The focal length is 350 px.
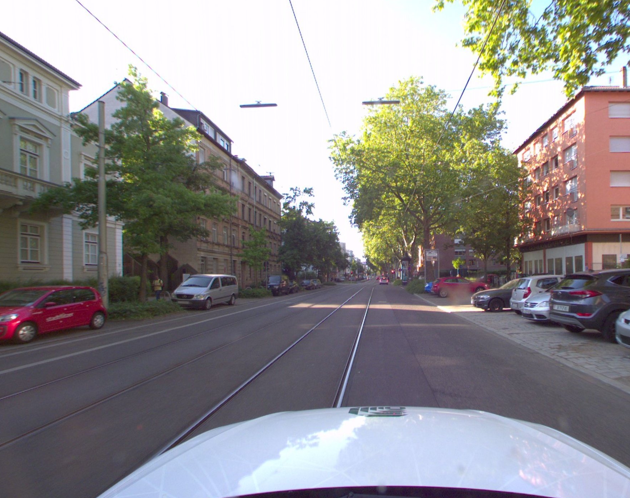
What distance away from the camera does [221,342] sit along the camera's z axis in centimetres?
872

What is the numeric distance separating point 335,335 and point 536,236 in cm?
3420

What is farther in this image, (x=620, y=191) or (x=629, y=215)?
(x=629, y=215)

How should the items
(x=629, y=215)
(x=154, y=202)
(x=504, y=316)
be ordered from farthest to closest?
(x=629, y=215), (x=154, y=202), (x=504, y=316)

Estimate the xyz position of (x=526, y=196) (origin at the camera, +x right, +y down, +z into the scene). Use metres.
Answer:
(19.96, -4.97, 30.19)

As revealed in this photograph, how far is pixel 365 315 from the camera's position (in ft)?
45.4

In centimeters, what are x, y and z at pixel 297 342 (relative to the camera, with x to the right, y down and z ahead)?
(-34, 223, 842)

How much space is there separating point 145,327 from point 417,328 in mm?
9158

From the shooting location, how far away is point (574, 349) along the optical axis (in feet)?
20.3

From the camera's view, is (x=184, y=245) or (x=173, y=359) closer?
(x=173, y=359)

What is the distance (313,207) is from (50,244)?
108ft

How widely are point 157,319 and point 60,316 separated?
14.2 feet

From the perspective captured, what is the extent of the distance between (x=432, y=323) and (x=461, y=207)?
18.0 metres

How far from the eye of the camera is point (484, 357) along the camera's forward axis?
6.01m

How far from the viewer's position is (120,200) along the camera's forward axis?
18135 mm

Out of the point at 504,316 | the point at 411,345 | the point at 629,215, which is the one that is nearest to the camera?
the point at 411,345

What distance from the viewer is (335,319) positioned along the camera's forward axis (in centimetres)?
1251

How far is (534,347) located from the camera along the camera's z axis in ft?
22.2

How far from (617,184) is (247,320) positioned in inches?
1207

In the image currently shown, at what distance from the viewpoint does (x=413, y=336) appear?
330 inches

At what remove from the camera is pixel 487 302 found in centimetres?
1381

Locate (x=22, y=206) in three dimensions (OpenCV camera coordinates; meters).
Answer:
(-12.39, -1.71, 17.69)

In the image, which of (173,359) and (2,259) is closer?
(173,359)
